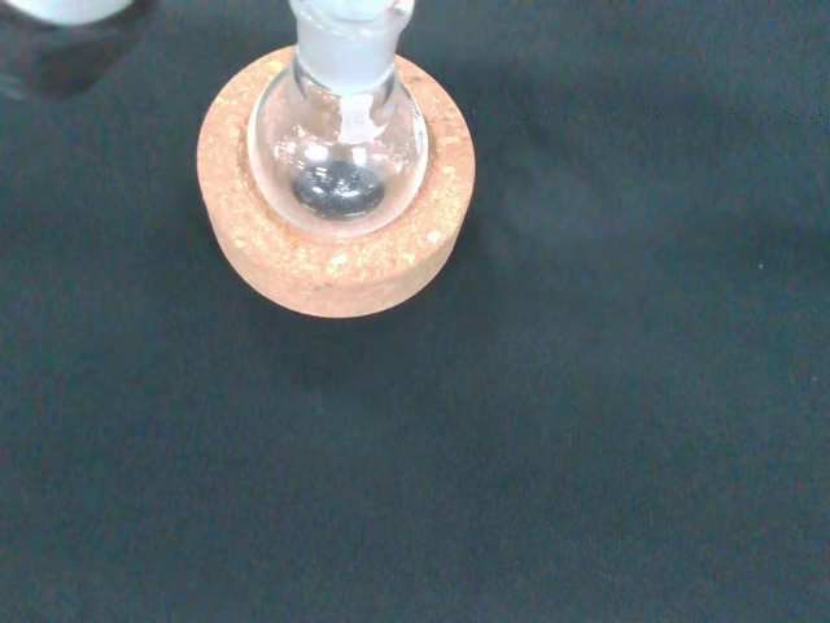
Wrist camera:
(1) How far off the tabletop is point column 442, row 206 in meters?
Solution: Its height is 0.027 m.
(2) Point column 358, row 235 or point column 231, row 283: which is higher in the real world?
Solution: It's point column 358, row 235.
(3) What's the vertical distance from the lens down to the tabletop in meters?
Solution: It's 0.227 m up.
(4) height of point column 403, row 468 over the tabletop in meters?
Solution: It's 0.000 m up.
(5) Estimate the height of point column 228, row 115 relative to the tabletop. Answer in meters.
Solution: Its height is 0.028 m.
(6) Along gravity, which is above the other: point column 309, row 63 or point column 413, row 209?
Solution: Point column 309, row 63 is higher.
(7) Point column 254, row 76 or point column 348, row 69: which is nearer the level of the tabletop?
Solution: It's point column 254, row 76.
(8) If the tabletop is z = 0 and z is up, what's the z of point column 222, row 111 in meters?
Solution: Its height is 0.028 m.
